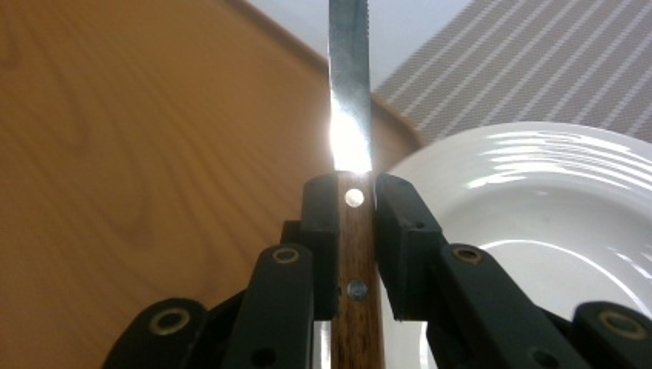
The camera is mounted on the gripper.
Give an estimate of the distance between the spot at (46, 194) and the spot at (111, 245). Answer in inches. Leave out the unit.
2.2
Distance of the spot at (368, 179) relative to the spot at (575, 239), in inches? Leave out the unit.
5.1
The spot at (531, 306) nearer to the lens than the spot at (111, 245)?
Yes
